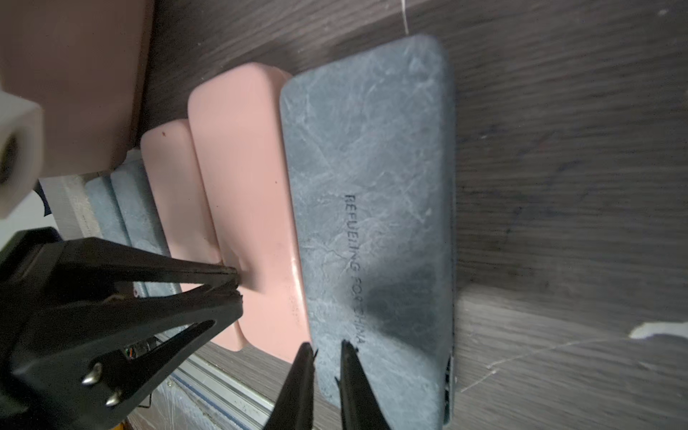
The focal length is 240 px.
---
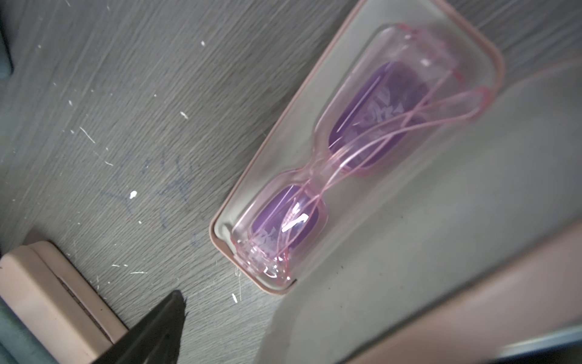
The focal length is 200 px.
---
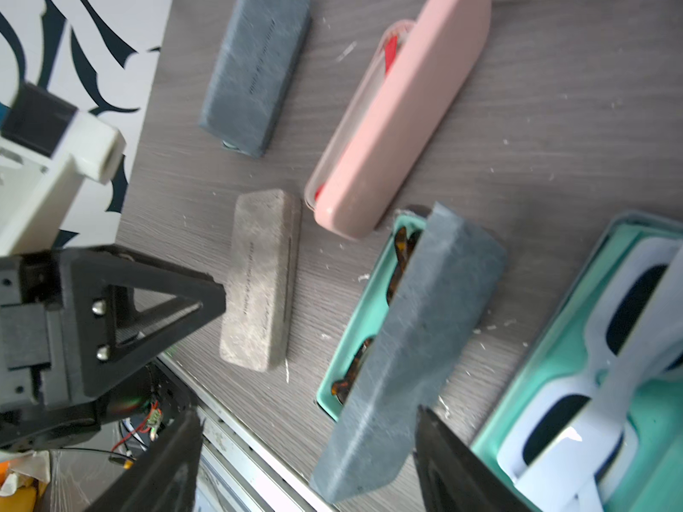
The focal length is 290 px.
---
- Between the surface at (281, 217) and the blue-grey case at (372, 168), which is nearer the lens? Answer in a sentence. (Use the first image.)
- In the comparison between the blue-grey case at (372, 168) and the surface at (281, 217), the closer to the camera is the blue-grey case at (372, 168).
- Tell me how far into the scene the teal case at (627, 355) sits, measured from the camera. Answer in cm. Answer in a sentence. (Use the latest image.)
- From the lens, the teal case at (627, 355) is about 14.8 cm away.
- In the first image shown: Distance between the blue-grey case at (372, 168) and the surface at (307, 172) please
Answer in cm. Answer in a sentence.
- Measured in 3D, the distance from the blue-grey case at (372, 168) to the surface at (307, 172) is 2.9 cm.
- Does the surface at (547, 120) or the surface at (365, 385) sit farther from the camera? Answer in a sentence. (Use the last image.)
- Between the surface at (547, 120) and the surface at (365, 385), the object deeper in the scene is the surface at (547, 120).
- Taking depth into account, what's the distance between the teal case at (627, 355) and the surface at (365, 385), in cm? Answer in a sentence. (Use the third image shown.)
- The Euclidean distance from the teal case at (627, 355) to the surface at (365, 385) measures 12.3 cm.
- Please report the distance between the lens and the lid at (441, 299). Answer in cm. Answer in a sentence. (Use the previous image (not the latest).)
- The camera sees the lid at (441, 299) at a depth of 12.5 cm.
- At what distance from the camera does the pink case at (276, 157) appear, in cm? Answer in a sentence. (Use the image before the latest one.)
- Looking through the camera, the pink case at (276, 157) is about 12.8 cm away.
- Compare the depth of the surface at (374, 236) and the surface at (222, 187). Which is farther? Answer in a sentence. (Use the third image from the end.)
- Looking at the surface at (374, 236) and the surface at (222, 187), the one further back is the surface at (222, 187).
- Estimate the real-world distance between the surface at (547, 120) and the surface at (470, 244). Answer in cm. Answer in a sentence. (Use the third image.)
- The surface at (547, 120) and the surface at (470, 244) sit about 11.6 cm from each other.
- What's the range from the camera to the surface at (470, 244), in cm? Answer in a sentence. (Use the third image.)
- The camera sees the surface at (470, 244) at a depth of 14.7 cm.
